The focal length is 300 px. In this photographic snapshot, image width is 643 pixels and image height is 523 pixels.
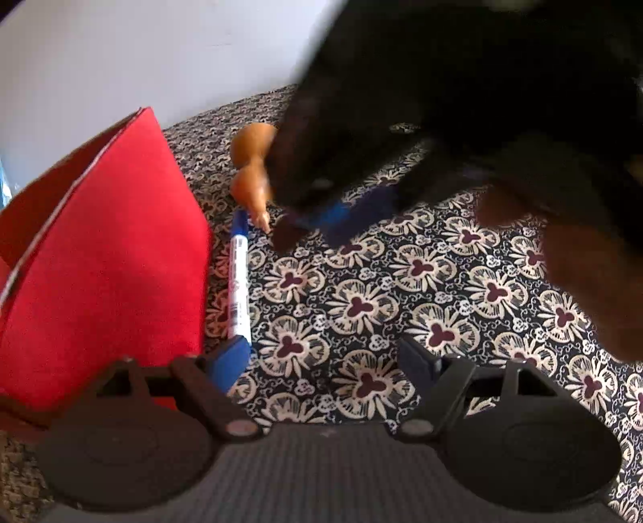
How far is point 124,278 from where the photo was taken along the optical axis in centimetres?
11.2

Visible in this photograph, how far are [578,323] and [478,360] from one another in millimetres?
79

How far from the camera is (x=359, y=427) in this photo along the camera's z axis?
6.0 cm

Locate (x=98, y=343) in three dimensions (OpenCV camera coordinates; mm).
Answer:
(-88, 29, 85)

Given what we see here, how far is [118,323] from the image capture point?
0.330ft

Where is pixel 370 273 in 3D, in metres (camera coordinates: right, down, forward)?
(0.026, 0.004, 0.194)

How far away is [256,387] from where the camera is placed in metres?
0.16

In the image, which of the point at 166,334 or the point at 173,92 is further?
the point at 173,92

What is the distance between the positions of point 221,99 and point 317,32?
23.5 cm

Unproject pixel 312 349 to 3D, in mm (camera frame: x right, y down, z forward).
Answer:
(-11, 47, 167)

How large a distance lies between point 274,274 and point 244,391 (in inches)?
3.35

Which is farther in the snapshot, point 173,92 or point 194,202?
point 173,92

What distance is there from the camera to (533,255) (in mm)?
179

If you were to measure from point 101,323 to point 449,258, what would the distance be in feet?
0.66

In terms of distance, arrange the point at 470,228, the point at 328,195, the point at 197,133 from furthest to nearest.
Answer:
the point at 197,133 → the point at 470,228 → the point at 328,195

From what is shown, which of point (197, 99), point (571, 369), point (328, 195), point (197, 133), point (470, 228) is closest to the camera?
point (328, 195)

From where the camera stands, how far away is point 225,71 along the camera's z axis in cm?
47.0

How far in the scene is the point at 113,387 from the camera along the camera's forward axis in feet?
0.23

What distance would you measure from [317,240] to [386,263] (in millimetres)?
55

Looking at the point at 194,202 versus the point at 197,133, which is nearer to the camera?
the point at 194,202

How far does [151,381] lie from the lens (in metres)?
0.08

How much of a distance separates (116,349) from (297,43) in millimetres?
591

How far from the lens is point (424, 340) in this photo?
15.8cm
